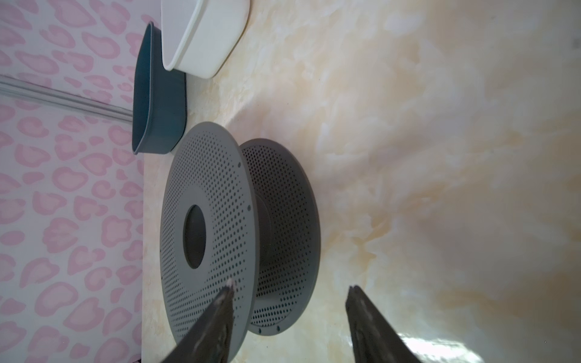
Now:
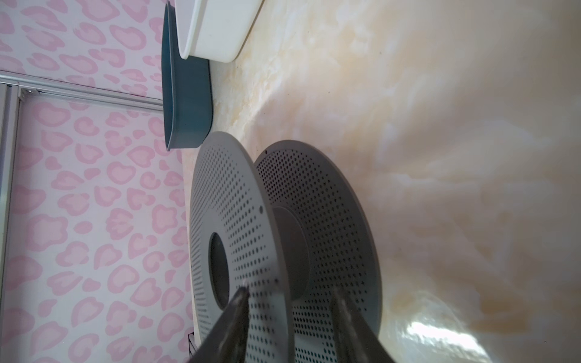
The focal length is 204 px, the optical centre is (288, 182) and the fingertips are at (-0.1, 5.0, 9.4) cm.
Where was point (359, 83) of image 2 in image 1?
[307, 97]
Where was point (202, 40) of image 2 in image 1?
[188, 57]
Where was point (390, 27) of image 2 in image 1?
[325, 64]
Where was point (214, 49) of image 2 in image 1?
[196, 66]
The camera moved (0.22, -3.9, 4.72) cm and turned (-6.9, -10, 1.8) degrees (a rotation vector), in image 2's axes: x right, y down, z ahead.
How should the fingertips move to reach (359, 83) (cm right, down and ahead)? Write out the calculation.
In image 1: (307, 97)
Lens distortion: small, but non-square pixels can throw off triangulation
Depth by eye ≈ 12.7 cm
Right of the camera ≈ 4.4 cm
Down from the camera ≈ -5.8 cm
From the fingertips = (right, down, depth) − fingertips = (4.4, -5.8, 12.7) − (-0.1, 5.0, 9.4) = (4.5, -10.8, 3.3) cm
Would the fingertips close on that exact spot? no
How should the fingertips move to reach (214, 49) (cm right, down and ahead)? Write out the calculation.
In image 1: (196, 66)
Lens distortion: small
Corrected for the turn = (196, 66) rotated by (6.9, 10, -1.8) degrees = (227, 42)
Disparity in x = 227 − 214 = 13 px
Pixels from centre = 227 − 288 = -61 px
Depth = (focal length × move right − pixels from centre × move ahead) / disparity = (204 × 0.22 − (-61) × 4.72) / 13 = (44.88 − (-287.92)) / 13 = 332.8 / 13 = 25.6 cm
Right of the camera ≈ -9.4 cm
Down from the camera ≈ -15.8 cm
From the fingertips = (right, down, depth) − fingertips = (-9.4, -15.8, 25.6) − (-0.1, 5.0, 9.4) = (-9.3, -20.8, 16.2) cm
Would the fingertips close on that exact spot? no
